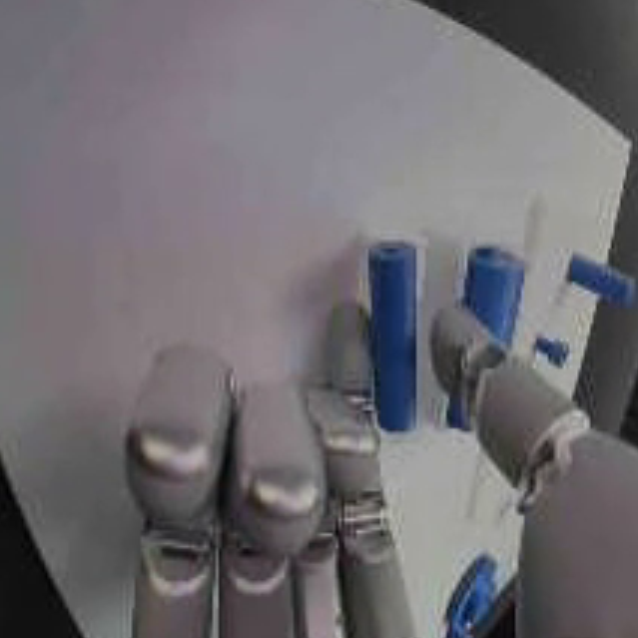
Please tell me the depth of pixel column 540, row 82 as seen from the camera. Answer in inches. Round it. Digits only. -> 6
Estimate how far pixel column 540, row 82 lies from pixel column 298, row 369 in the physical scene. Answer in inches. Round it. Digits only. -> 6
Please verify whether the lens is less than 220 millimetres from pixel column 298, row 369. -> yes
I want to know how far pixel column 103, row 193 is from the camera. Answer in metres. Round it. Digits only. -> 0.09
